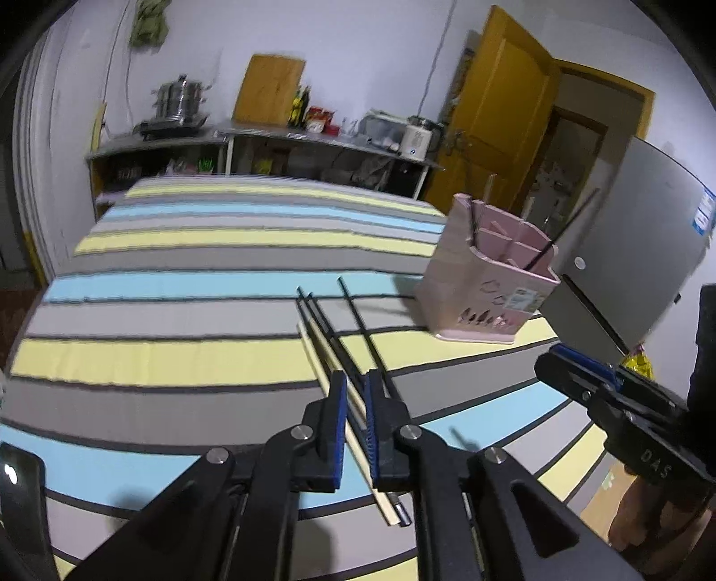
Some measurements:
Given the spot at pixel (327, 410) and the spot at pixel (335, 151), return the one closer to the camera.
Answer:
The spot at pixel (327, 410).
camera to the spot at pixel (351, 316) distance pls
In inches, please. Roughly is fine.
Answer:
11 inches.
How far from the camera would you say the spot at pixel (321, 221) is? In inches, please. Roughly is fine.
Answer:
17 inches.
